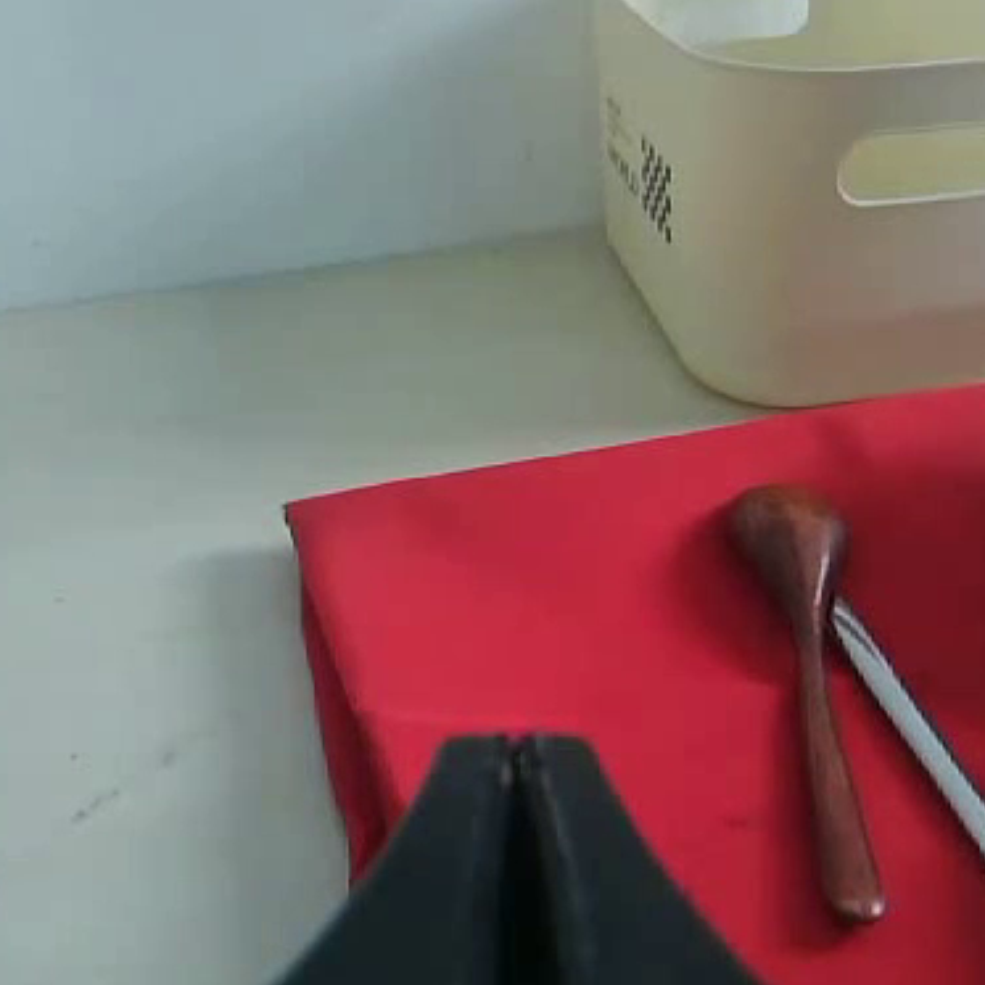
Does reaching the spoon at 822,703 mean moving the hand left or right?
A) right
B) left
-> A
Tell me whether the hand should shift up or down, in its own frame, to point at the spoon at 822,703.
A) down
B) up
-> A
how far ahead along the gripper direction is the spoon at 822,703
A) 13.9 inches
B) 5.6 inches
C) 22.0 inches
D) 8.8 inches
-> D
